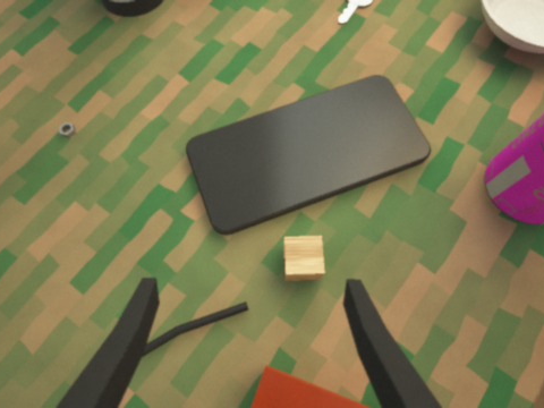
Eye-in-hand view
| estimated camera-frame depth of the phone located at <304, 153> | 25.8 centimeters. |
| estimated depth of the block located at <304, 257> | 21.9 centimeters. |
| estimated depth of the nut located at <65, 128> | 27.4 centimeters. |
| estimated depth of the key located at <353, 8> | 31.0 centimeters. |
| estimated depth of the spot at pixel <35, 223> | 25.0 centimeters. |
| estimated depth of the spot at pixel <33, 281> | 23.6 centimeters. |
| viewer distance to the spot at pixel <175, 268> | 23.9 centimeters. |
